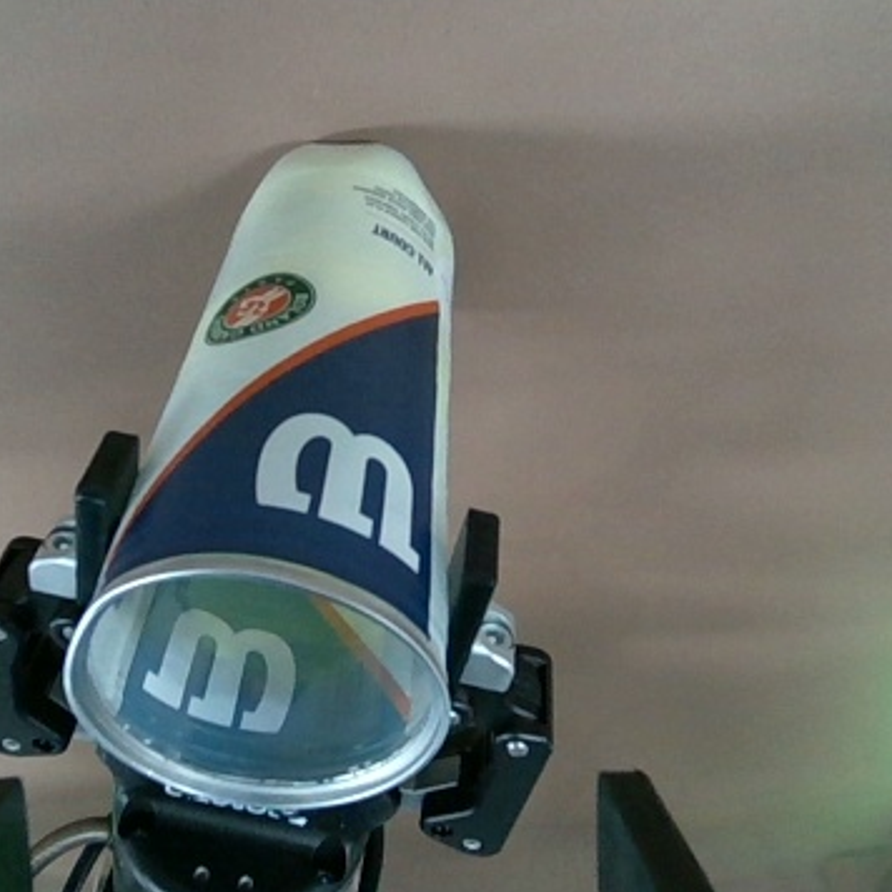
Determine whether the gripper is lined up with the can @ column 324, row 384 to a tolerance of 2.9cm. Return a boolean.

False

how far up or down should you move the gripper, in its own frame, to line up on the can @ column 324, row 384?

Up by 6.5cm

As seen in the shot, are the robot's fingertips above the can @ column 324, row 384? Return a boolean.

False

